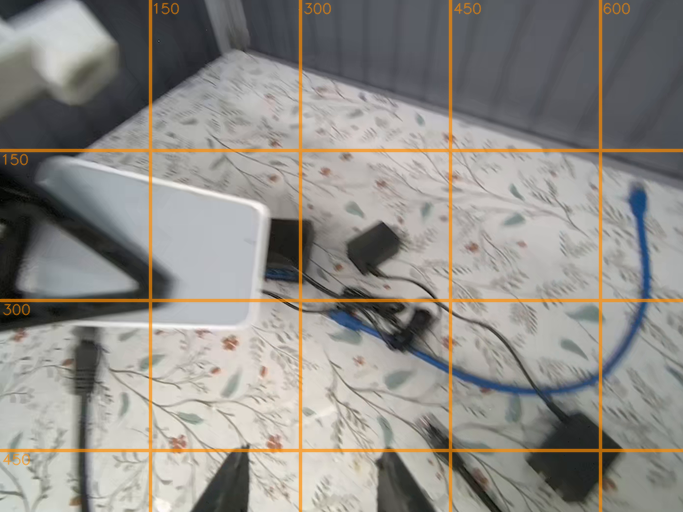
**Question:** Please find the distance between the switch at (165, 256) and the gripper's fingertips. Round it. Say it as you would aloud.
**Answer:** Twelve centimetres.

